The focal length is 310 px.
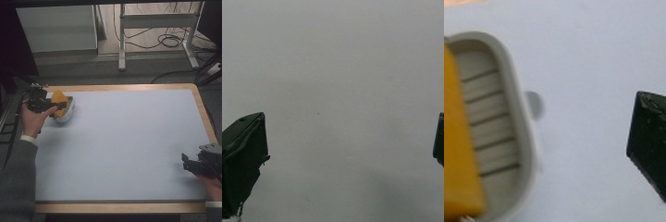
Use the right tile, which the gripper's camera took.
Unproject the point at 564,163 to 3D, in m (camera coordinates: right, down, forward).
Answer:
(0.007, 0.039, 0.235)

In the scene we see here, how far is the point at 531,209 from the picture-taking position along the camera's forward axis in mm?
210

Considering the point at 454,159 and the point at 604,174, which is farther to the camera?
the point at 604,174

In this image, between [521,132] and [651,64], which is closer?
[521,132]

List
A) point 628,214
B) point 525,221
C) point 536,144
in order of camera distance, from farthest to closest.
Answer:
point 628,214, point 525,221, point 536,144

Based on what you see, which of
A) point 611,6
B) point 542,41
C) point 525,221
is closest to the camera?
point 525,221

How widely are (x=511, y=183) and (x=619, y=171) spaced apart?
106mm

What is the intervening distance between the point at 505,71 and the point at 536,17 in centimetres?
12.0

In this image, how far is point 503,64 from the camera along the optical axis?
0.664 feet

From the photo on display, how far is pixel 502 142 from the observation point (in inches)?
7.29

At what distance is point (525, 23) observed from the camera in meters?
0.293

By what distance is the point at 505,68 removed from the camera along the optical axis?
0.662ft

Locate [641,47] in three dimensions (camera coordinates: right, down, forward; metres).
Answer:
(0.084, -0.063, 0.324)

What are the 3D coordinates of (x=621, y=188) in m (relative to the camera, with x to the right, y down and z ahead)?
(0.049, 0.058, 0.240)

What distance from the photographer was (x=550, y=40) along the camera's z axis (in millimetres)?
292

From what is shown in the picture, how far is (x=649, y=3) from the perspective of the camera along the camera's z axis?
1.199 feet

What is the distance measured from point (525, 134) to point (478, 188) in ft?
0.136

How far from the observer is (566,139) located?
9.66 inches

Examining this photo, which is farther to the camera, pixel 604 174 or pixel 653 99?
pixel 604 174

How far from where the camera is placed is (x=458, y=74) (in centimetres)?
20.4

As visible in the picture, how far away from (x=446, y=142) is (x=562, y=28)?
18.9 cm

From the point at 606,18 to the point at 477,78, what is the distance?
0.178 meters

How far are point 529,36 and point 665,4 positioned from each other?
6.96 inches
